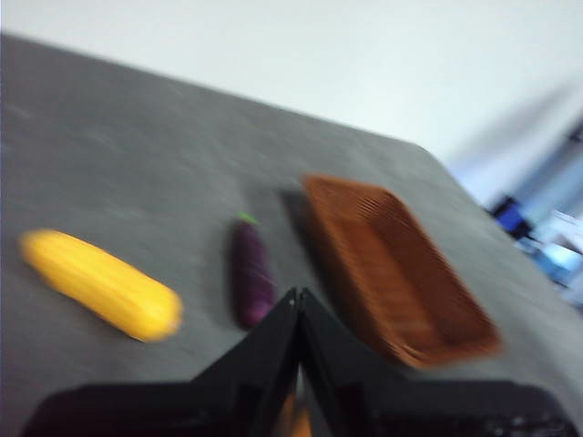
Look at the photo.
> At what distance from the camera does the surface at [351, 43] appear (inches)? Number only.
31.2
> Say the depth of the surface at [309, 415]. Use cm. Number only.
10.8
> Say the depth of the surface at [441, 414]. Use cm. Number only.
5.2
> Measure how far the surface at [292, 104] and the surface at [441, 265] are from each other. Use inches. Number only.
17.8
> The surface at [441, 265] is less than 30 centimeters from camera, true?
No.
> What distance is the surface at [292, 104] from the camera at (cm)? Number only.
83.8
